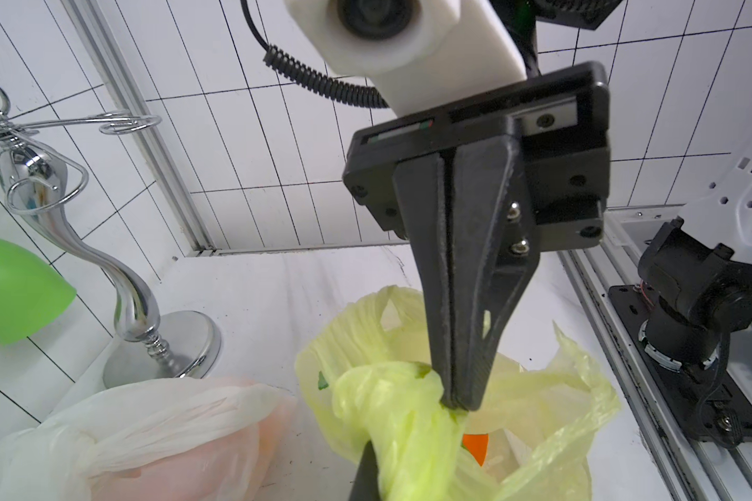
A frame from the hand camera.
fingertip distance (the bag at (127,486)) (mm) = 306
